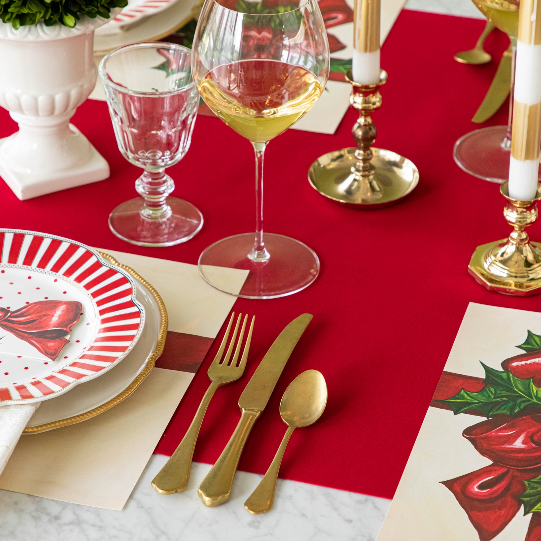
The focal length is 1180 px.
From the camera's point of view, which is nearer: the gold knife seen at <251, 413> or the gold candlestick holder seen at <364, 161>? Tell me briefly. Answer: Going with the gold knife.
Could you estimate how far the white charger plate seen at <117, 375> is from the camera? Answer in a sentence. Answer: That's 80.6 centimeters.
Of the clear goblet seen at <152, 138> and the gold spoon seen at <294, 416>, which is a longer way from the camera? Answer in a sentence. Answer: The clear goblet is farther.
Tell me how far into the scene the gold fork sits, measured from the camera. Answer in a sentence. Answer: The depth is 82.5 centimeters.
Let me know the length of the clear goblet seen at <152, 138>. Answer in a sentence. Answer: I'd say 16.8 centimeters.
